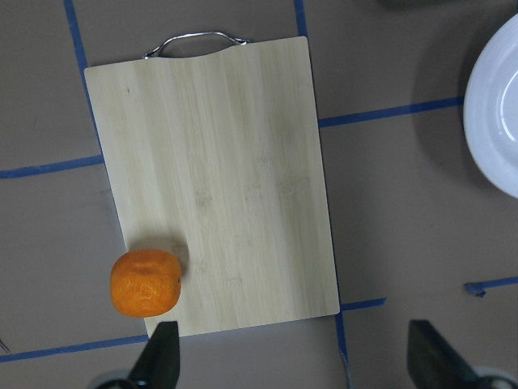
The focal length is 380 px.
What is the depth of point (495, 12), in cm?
40.6
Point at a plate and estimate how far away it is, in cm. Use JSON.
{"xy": [491, 92], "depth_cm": 40.4}
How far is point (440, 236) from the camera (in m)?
0.464
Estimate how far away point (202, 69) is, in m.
0.404
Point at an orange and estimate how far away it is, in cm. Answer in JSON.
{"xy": [144, 279], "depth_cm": 38.7}
